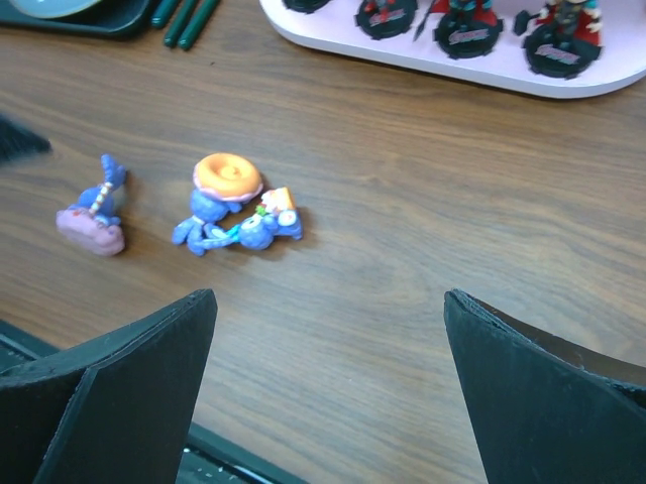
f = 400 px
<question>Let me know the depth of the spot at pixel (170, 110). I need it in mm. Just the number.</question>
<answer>433</answer>
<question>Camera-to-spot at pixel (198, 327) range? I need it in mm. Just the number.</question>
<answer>130</answer>
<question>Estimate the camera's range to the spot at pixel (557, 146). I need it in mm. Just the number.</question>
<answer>334</answer>
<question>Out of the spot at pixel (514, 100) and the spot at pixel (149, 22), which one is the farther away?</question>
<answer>spot at pixel (149, 22)</answer>
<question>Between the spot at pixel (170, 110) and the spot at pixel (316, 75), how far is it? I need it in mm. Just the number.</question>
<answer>166</answer>
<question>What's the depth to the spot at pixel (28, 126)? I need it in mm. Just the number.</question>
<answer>473</answer>
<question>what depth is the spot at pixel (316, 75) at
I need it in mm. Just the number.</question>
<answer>404</answer>
